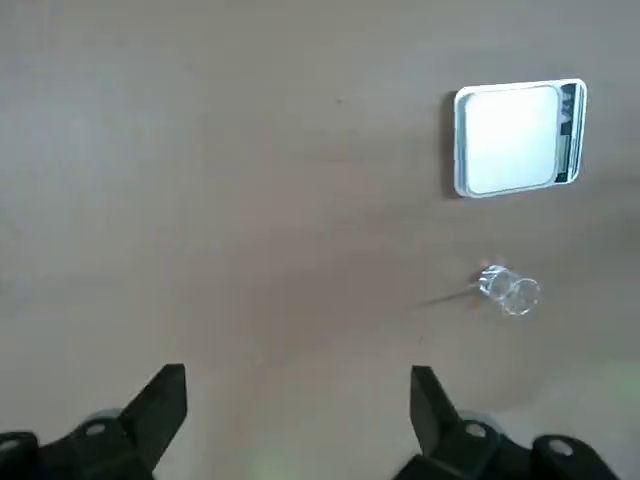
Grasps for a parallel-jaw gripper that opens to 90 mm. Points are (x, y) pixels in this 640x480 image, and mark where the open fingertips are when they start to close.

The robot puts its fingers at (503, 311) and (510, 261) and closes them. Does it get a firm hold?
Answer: Yes

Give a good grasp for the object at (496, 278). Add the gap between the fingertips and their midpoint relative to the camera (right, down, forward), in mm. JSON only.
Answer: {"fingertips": [[496, 307], [517, 268]], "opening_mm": 73, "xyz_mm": [304, 70, 633]}

